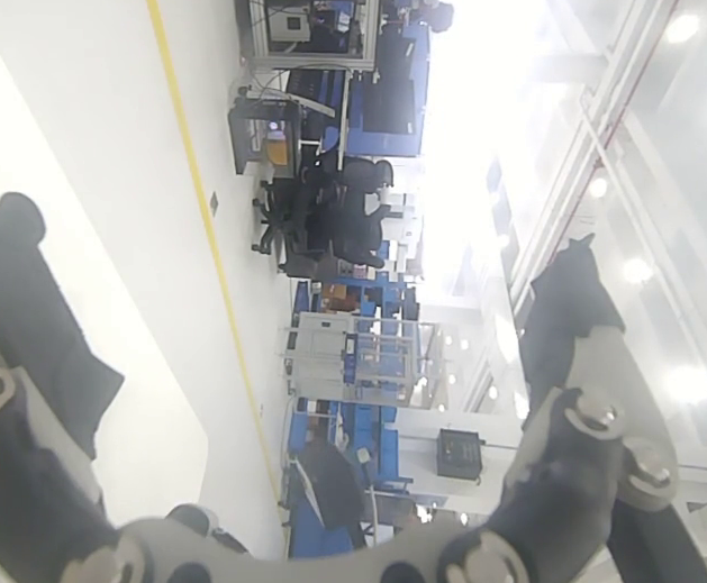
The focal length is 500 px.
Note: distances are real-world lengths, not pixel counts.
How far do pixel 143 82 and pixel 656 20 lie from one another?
5.404 m

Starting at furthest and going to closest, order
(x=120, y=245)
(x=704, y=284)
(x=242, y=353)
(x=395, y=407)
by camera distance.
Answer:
1. (x=395, y=407)
2. (x=704, y=284)
3. (x=242, y=353)
4. (x=120, y=245)

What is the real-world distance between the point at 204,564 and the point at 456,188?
678.2 cm

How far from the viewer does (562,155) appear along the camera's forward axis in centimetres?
633.6

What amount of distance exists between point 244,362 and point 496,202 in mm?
4402

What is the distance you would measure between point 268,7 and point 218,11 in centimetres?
41.9

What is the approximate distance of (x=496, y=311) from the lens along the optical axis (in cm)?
684.3

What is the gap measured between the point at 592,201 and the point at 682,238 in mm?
1376

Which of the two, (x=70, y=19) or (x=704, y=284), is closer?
(x=70, y=19)

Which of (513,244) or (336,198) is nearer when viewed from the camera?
(336,198)

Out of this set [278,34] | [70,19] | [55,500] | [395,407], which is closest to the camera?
[55,500]

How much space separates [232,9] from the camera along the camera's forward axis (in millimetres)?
2825

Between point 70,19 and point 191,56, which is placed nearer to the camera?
point 70,19

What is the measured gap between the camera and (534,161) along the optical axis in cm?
661.4

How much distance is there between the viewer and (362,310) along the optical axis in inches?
248.06

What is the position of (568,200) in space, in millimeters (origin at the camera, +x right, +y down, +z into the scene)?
(2636, -1195, 6424)

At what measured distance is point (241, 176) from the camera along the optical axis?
3.524m

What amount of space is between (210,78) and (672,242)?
187.60 inches

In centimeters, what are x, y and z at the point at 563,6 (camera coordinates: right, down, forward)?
(255.9, -355.0, 604.2)

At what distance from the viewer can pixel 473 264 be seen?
6.989 m

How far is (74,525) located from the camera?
0.241 ft

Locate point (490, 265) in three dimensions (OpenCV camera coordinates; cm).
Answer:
(180.1, -41.2, 692.8)

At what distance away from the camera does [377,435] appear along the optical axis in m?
6.116
